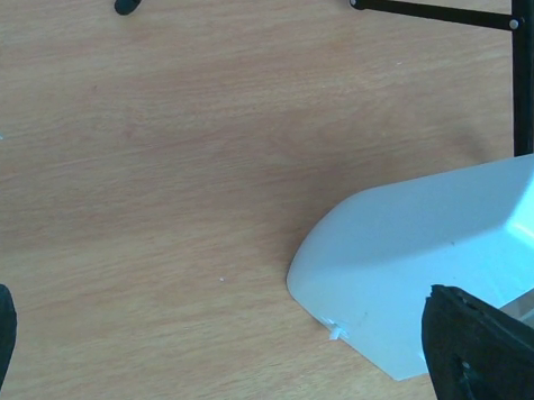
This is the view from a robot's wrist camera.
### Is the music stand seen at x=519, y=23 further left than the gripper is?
No

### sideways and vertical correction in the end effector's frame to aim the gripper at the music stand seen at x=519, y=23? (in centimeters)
19.7 centimeters right; 2.4 centimeters up

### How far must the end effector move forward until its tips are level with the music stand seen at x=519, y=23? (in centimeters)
About 22.9 centimeters

